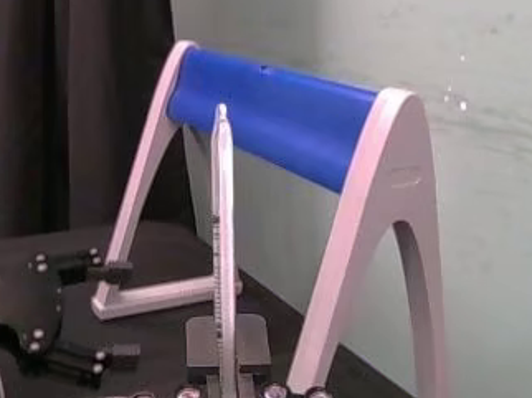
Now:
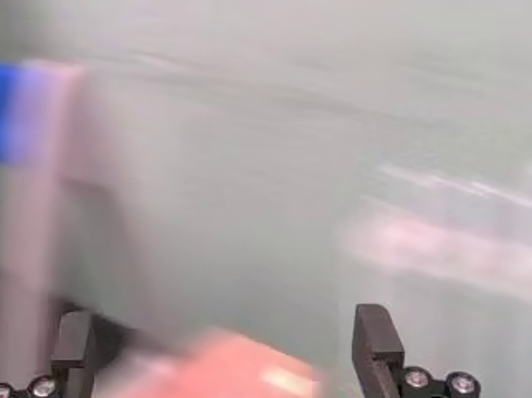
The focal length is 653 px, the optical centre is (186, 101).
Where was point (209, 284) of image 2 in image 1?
[450, 347]
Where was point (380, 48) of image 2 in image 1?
out of view
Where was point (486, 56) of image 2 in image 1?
out of view
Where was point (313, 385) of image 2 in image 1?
out of view
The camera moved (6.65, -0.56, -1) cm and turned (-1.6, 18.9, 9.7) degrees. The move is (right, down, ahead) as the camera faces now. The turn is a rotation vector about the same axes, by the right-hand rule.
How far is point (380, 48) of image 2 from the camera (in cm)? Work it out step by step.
Same point in image 1: out of view, so can't triangulate
Depth by eye ≈ 67.4 cm
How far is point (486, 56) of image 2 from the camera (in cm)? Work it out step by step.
Same point in image 1: out of view, so can't triangulate
Depth by eye ≈ 60.1 cm
